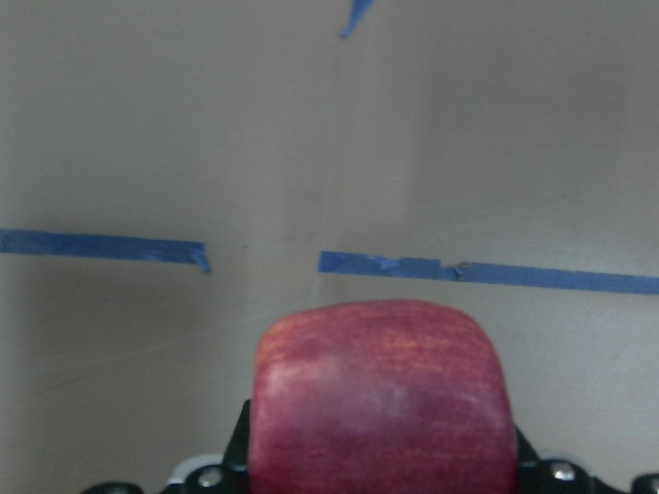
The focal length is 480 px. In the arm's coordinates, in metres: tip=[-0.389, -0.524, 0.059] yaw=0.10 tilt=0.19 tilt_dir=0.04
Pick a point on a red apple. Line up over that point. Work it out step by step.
Red apple: at (381, 398)
Spot straight below the gripper: (331, 351)
Gap right in the image ≈ -0.004 m
Gap up in the image ≈ 0.020 m, ignoring height (the point only appears below the landing spot because of the viewpoint)
Image right, in the arm's axes = (cos(yaw), sin(yaw)) = (cos(0.10), sin(0.10)) = (0.995, 0.100)
Image up, in the arm's axes = (-sin(yaw), cos(yaw)) = (-0.100, 0.995)
Move = gap right × image right + gap up × image up = -0.004 × (0.995, 0.100) + 0.020 × (-0.100, 0.995) = (-0.006, 0.019) m
Target = tip + move = (-0.389, -0.524) + (-0.006, 0.019) = (-0.395, -0.505) m
Length of the move = √((-0.006)² + 0.019²) = 0.01992 m
Lined up before moving (within 0.02 m)? 0.01992 < 0.02, so yes
